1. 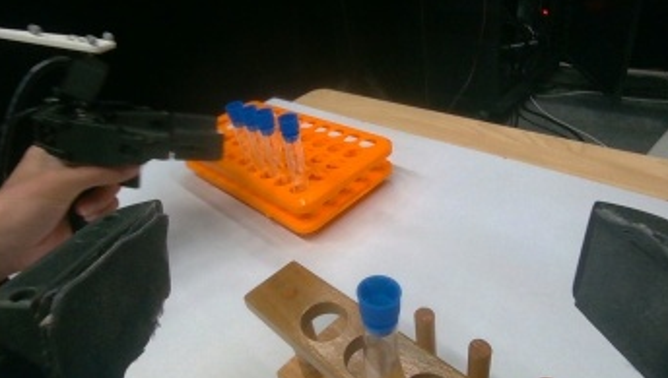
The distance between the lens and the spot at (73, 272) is 6 cm.
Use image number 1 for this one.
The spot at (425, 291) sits 31 cm from the camera.
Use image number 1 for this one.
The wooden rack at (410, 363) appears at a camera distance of 17 cm.
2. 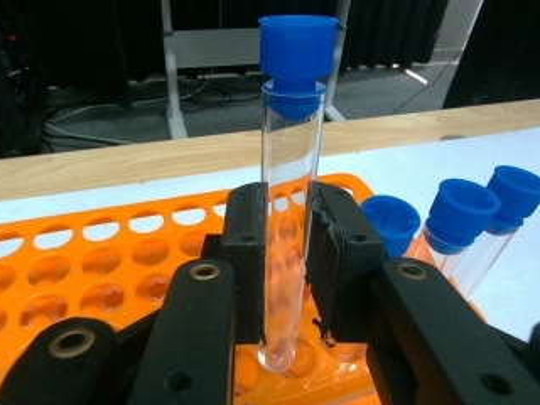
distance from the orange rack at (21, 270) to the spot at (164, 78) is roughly 203 cm
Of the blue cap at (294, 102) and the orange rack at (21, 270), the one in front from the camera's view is the blue cap.
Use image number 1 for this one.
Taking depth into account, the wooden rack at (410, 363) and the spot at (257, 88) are 131 cm apart.
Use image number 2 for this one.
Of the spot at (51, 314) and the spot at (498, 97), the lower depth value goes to the spot at (51, 314).
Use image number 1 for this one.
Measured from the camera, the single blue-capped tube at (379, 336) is 16 cm away.
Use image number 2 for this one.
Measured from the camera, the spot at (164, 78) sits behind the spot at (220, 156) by 163 cm.
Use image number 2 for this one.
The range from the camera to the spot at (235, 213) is 9 cm.
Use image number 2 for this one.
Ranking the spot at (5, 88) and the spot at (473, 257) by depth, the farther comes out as the spot at (5, 88).
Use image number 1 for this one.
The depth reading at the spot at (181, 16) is 113 cm.
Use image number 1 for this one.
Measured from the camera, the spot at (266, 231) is 40 cm away.
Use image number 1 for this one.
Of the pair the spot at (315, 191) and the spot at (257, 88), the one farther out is the spot at (257, 88).
